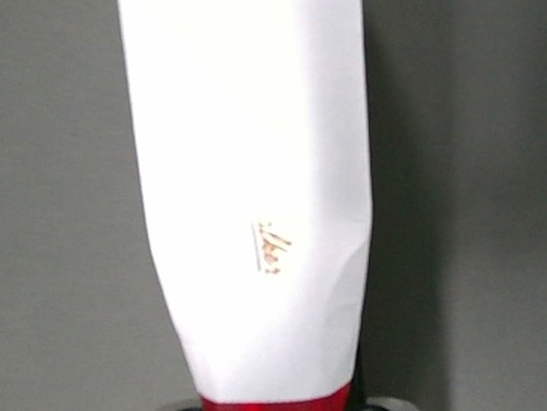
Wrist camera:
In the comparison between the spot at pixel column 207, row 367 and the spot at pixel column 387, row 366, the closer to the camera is the spot at pixel column 207, row 367.
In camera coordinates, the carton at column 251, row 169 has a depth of 3.9 inches.
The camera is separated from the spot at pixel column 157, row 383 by 8.9 inches.
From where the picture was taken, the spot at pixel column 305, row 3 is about 3.6 inches away.
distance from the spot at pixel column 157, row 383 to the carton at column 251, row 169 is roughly 5.9 inches
